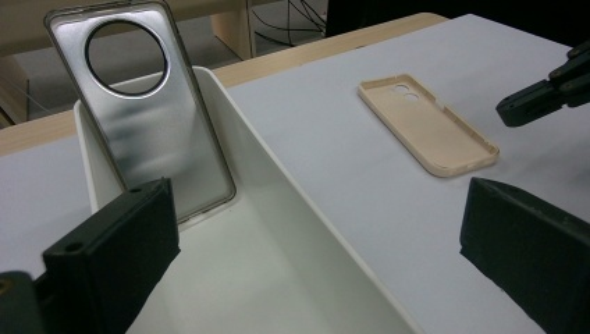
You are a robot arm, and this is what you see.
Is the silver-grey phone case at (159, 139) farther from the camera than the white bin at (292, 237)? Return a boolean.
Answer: True
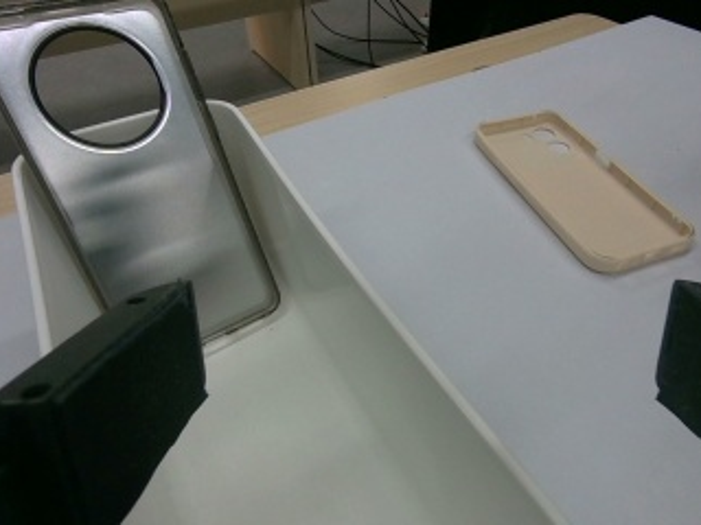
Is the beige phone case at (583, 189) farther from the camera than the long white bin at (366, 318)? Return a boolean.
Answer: True
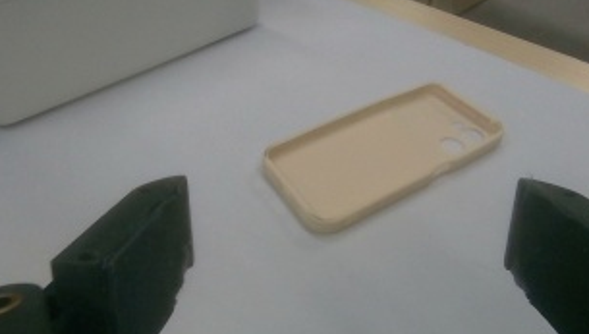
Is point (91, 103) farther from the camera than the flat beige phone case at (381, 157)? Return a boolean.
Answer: True
